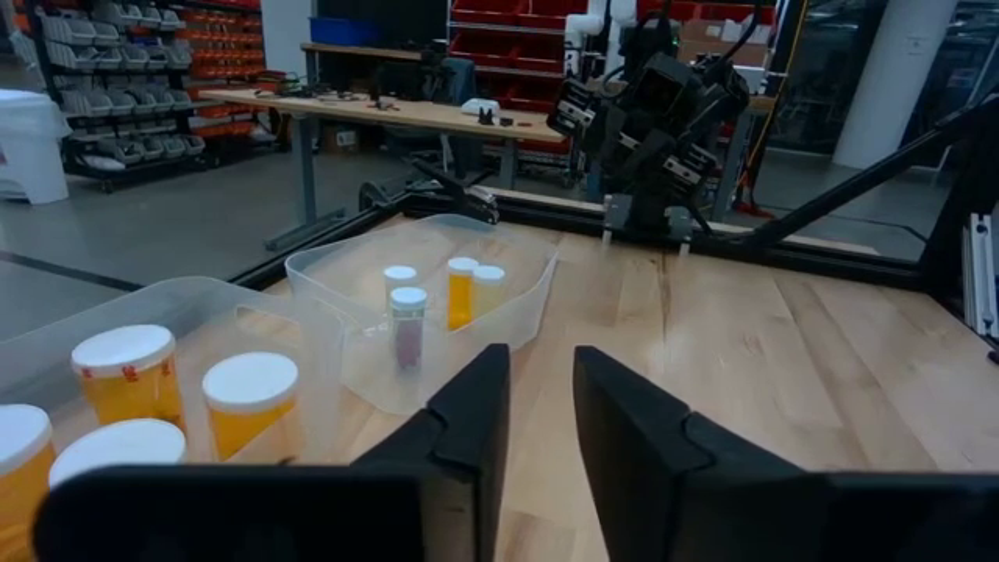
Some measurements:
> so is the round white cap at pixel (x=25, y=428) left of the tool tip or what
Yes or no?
yes
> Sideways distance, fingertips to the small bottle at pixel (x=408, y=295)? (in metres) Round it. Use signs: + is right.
-0.08
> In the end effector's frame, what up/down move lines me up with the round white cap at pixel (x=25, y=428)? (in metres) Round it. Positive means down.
0.08
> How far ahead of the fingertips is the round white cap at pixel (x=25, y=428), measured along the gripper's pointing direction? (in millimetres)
86
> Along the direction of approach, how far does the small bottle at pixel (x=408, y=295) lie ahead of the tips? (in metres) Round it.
0.25
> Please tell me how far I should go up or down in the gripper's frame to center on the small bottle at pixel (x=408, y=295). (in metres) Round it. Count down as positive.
0.08
